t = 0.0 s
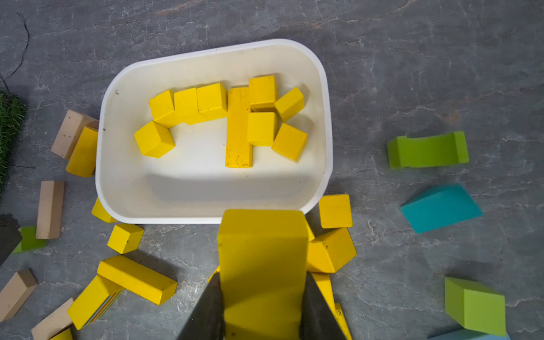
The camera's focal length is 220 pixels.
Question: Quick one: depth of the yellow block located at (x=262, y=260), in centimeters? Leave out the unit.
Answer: 7.4

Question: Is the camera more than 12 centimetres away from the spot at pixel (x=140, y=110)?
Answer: Yes.

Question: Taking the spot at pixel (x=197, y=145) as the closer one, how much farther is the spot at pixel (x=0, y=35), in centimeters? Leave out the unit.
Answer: 7.7

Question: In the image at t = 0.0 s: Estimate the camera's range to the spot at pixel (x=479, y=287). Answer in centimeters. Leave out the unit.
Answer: 21.8

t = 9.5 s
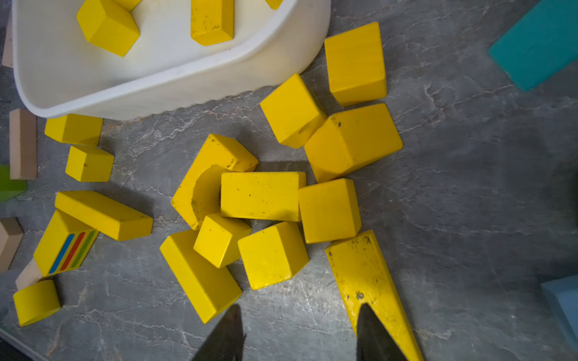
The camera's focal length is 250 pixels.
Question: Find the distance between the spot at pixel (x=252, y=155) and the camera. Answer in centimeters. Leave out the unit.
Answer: 19.0

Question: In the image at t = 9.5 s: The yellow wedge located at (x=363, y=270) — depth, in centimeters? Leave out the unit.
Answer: 14.3

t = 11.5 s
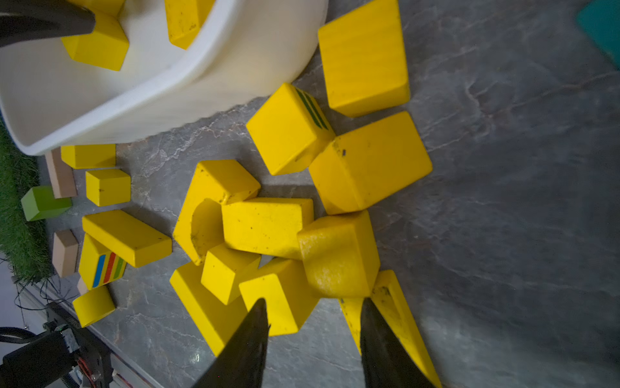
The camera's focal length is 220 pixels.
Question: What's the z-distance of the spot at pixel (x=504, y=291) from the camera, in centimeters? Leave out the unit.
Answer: 9.4

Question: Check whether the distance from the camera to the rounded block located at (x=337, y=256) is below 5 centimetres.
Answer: No.

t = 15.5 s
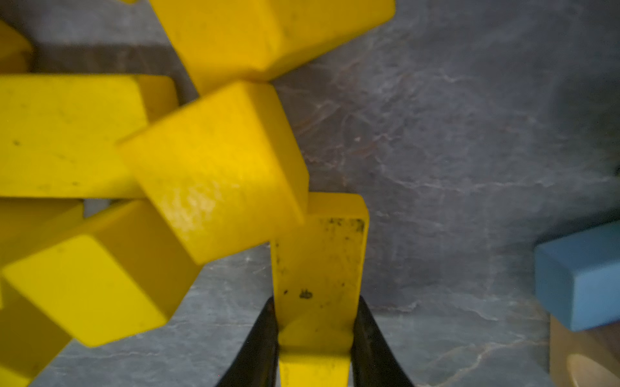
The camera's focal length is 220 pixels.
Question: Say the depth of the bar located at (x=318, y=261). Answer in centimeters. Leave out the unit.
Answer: 7.2

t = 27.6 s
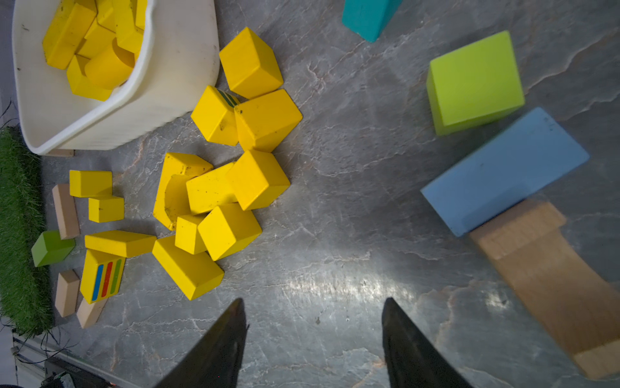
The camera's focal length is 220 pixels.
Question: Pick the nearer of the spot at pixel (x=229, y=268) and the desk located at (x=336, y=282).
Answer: desk located at (x=336, y=282)

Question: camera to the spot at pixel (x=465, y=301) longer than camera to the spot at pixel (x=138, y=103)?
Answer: No.

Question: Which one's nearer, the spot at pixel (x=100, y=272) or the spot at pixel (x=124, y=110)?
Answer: spot at pixel (x=124, y=110)

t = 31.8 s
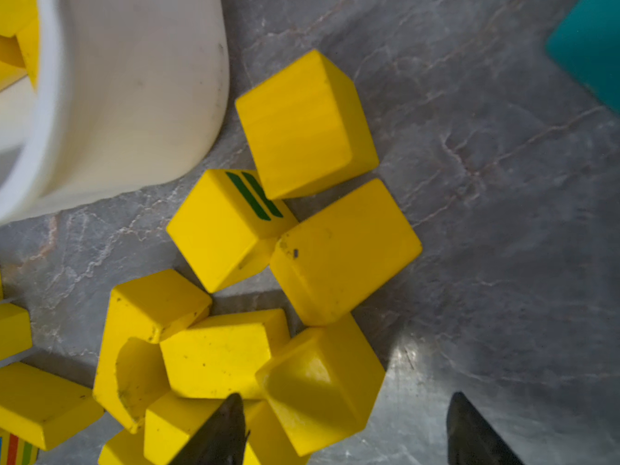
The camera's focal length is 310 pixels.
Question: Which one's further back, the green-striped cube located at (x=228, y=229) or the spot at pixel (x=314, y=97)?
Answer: green-striped cube located at (x=228, y=229)

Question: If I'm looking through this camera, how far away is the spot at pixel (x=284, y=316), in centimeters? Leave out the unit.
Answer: 13.3

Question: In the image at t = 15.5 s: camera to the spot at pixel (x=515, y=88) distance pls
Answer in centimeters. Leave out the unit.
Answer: 6.3

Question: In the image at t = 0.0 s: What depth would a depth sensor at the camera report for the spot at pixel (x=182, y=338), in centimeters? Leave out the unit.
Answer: 6.5

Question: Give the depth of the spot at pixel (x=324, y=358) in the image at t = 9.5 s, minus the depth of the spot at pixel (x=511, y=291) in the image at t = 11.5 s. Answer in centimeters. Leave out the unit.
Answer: 7.4

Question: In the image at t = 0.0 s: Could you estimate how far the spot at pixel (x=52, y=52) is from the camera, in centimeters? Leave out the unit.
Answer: 34.1

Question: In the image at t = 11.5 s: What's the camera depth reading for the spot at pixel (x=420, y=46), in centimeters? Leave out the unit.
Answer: 9.6

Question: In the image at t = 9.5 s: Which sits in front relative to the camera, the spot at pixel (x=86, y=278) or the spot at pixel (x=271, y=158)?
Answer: spot at pixel (x=271, y=158)

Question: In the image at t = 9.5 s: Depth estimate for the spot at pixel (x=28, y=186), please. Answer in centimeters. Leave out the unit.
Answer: 31.2

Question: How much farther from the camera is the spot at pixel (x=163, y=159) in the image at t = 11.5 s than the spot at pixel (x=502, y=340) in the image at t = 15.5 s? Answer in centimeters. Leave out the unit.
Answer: 8.5

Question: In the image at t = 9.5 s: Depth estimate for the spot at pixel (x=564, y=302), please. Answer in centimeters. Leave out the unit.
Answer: 10.9

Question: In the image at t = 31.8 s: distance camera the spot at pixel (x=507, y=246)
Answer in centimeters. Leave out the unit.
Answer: 9.2

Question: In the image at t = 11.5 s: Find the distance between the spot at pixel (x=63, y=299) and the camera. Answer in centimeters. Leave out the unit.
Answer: 35.7

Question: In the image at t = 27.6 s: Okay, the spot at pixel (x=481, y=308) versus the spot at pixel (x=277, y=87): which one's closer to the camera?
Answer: spot at pixel (x=481, y=308)

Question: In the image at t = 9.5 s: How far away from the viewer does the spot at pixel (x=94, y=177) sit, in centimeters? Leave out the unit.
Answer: 24.1

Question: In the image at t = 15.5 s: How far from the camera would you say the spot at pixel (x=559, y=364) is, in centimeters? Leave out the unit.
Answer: 10.2

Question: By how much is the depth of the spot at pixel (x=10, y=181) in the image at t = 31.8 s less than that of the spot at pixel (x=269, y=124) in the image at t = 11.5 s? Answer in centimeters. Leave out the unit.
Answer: 2.1

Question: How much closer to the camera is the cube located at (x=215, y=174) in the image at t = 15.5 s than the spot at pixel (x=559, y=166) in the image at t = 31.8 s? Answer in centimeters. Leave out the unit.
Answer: 4.0

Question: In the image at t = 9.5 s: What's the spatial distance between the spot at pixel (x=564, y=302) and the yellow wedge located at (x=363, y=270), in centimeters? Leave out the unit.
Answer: 8.8

